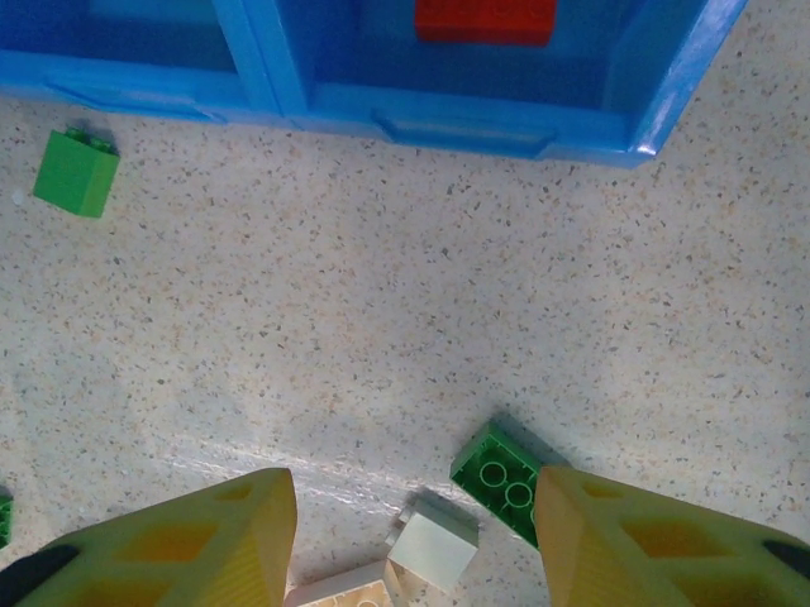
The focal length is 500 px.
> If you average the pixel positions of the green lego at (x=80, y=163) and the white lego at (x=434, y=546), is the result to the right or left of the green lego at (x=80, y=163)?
Right.
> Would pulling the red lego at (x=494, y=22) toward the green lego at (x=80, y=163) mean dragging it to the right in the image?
No.
